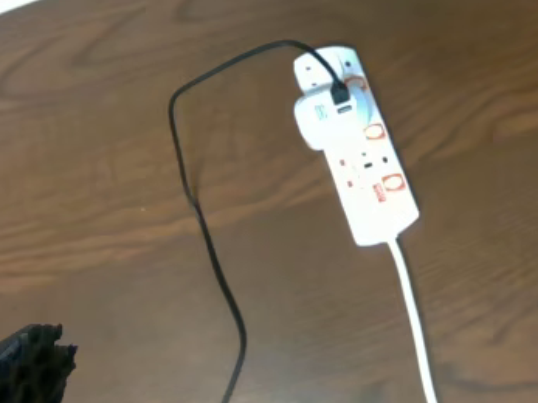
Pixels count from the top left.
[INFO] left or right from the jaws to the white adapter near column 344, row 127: right
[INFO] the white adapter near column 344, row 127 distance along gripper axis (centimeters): 36.7
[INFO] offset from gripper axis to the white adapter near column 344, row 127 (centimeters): 4.8 right; 9.1 down
